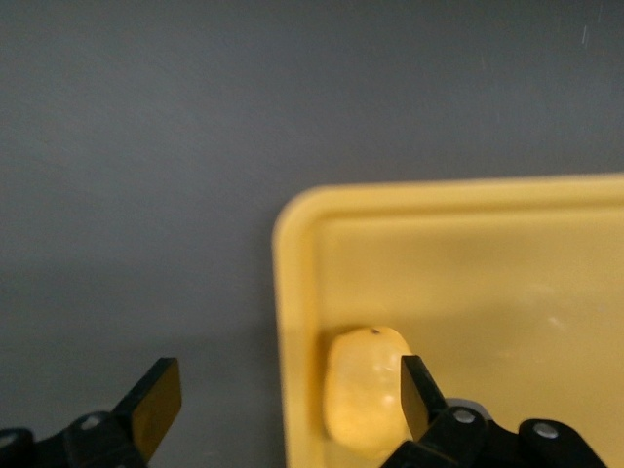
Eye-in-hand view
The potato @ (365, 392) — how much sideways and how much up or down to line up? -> Needs 1.6 in to the right and 1.6 in down to point at the potato @ (365, 392).
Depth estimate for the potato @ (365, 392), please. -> About 9.3 in from the camera.
